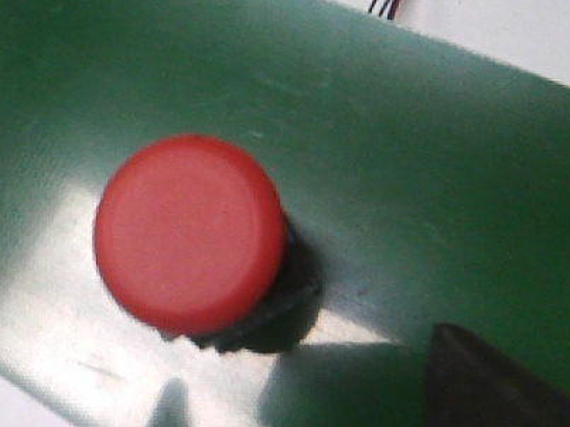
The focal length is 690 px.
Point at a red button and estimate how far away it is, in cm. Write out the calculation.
Position in the image: (190, 226)
Opposite edges: (145, 322), (233, 146)
Apparent size = √((233 − 145)² + (322 − 146)²) = 197 px
Actual size ≈ 3.6 cm
Depth = focal length × actual size / apparent size = 690 × 3.6 / 197 = 12.6 cm
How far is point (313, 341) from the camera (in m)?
0.19
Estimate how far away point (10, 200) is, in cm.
22.2
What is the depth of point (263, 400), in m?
0.19
